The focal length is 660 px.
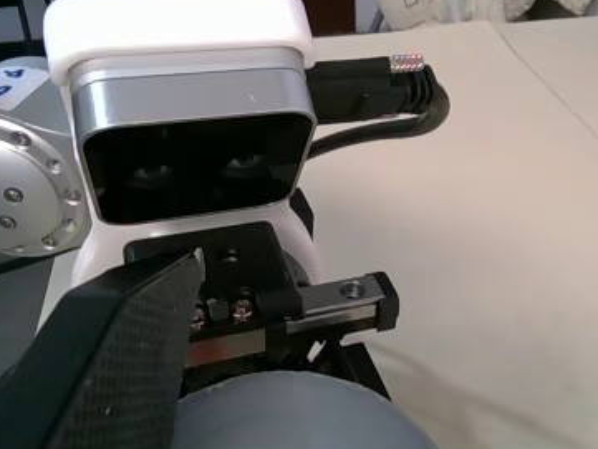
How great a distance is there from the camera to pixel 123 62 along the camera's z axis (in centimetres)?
11.3

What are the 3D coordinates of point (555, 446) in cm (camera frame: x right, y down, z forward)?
(11.3, 9.8, 27.7)

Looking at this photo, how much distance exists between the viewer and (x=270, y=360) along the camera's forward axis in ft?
0.495

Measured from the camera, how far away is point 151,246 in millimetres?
151

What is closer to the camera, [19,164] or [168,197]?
[168,197]

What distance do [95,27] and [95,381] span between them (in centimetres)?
6.7

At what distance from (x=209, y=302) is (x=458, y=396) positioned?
0.199 meters

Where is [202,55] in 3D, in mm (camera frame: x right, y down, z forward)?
(-16, -29, 116)

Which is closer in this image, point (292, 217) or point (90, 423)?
point (90, 423)

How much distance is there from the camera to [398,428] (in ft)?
0.309

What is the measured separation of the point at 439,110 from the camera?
0.153m

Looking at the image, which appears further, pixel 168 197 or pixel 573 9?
pixel 573 9

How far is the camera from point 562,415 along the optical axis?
289 mm

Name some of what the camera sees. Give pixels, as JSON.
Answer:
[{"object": "desk", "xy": [587, 221]}]

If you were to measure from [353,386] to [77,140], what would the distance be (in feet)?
0.202

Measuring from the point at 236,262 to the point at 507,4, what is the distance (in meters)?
1.161

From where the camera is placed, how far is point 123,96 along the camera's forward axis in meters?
0.111

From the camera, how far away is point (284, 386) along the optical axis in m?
0.098
